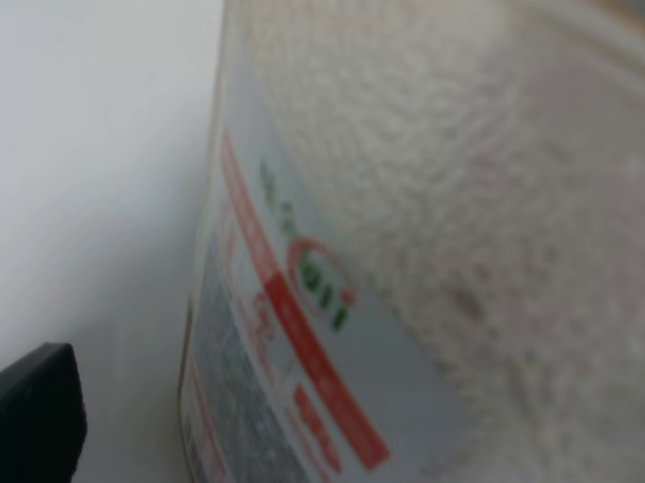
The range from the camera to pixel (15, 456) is 87 millimetres.
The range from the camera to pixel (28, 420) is 92 millimetres.
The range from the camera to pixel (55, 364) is 108 millimetres.
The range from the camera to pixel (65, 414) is 106 millimetres.
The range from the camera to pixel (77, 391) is 106 millimetres.
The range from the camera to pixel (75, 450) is 106 millimetres.
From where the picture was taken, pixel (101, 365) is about 158 millimetres away.
